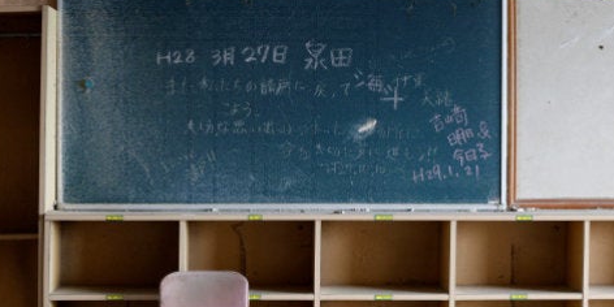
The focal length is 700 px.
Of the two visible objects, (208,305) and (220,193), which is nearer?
(208,305)

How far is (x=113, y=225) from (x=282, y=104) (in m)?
1.13

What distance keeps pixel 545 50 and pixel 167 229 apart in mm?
2275

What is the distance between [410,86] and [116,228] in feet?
5.81

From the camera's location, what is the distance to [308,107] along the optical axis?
374 centimetres

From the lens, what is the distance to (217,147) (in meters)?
3.74

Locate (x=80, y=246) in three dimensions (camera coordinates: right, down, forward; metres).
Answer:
(-1.23, 0.51, 3.81)

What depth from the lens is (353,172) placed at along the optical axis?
3.73 meters

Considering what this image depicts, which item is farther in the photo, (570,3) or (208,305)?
(570,3)

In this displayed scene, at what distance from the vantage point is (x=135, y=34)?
148 inches

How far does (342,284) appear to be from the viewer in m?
3.80

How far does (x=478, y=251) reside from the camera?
381cm

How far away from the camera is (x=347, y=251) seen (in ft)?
12.5

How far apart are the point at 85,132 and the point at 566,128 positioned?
257cm

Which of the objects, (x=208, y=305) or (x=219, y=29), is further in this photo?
(x=219, y=29)

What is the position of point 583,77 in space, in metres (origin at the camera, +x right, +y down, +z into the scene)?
(1.49, -0.41, 3.75)

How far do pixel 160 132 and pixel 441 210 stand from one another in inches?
61.3

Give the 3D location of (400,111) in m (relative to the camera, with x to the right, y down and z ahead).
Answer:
(0.50, -0.23, 3.73)

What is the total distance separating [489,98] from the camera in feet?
12.2

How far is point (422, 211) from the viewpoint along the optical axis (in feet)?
12.1

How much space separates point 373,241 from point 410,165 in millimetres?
463
